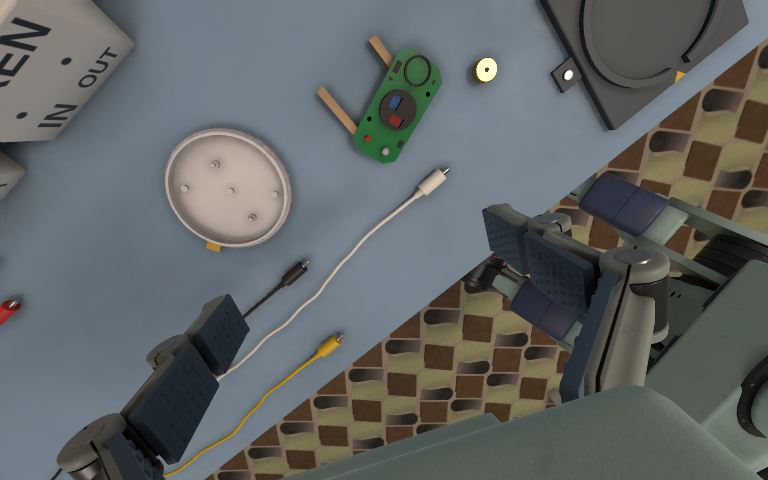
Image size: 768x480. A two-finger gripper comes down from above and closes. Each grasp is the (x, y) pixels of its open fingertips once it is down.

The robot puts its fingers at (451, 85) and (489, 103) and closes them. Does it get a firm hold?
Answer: No

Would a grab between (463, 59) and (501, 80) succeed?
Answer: Yes

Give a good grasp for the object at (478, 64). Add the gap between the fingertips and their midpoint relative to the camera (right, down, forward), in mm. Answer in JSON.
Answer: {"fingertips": [[475, 48], [486, 94]], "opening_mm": 42, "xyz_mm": [93, -160, 300]}

